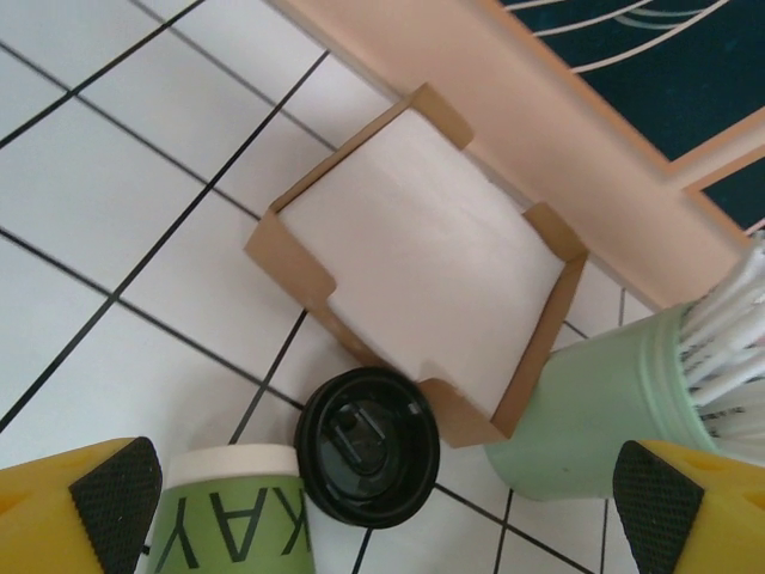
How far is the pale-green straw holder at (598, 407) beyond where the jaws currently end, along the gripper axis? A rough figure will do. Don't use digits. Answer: fifteen centimetres
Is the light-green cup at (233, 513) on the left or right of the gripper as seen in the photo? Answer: left
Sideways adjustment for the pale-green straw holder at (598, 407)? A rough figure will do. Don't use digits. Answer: twelve centimetres right
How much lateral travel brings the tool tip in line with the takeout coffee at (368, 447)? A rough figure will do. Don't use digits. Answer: one centimetre left
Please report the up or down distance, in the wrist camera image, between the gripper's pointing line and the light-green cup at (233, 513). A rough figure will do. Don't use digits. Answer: ten centimetres down
